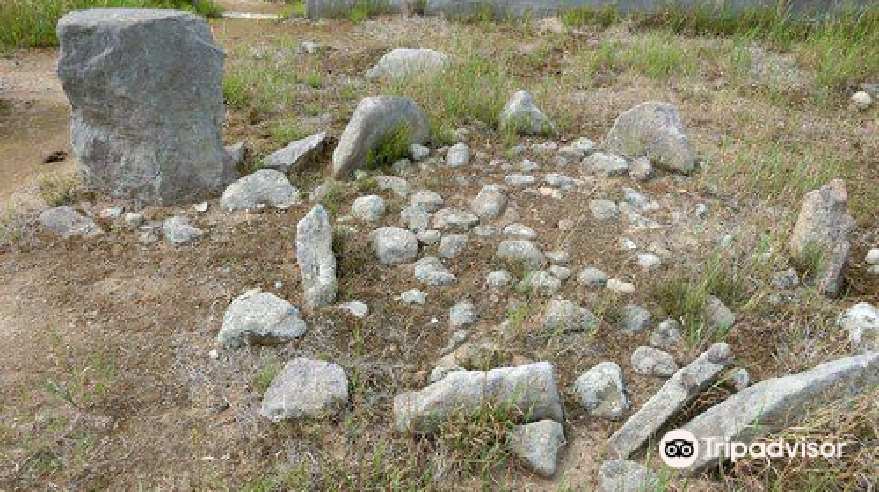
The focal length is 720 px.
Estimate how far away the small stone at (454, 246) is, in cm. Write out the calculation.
Opposite edges: (437, 247), (466, 246)
Actual size ~ 13.7 cm
Size in pixels = sqrt((466 - 437)**2 + (247 - 246)**2) = 29 px
Depth = focal length * actual size / size in pixels = 720 * 13.7 / 29 = 340.1 cm
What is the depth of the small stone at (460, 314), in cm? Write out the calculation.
Opposite edges: (448, 314), (476, 314)
Actual size ~ 12.1 cm
Size in pixels = 476 - 448 = 28 px
Depth = focal length * actual size / size in pixels = 720 * 12.1 / 28 = 311.1 cm
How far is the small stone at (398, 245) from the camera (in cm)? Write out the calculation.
Opposite edges: (371, 245), (419, 245)
Actual size ~ 22.4 cm
Size in pixels = 419 - 371 = 48 px
Depth = focal length * actual size / size in pixels = 720 * 22.4 / 48 = 336.0 cm
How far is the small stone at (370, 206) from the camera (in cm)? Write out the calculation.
Opposite edges: (350, 208), (386, 208)
Actual size ~ 18.2 cm
Size in pixels = 386 - 350 = 36 px
Depth = focal length * actual size / size in pixels = 720 * 18.2 / 36 = 364.0 cm
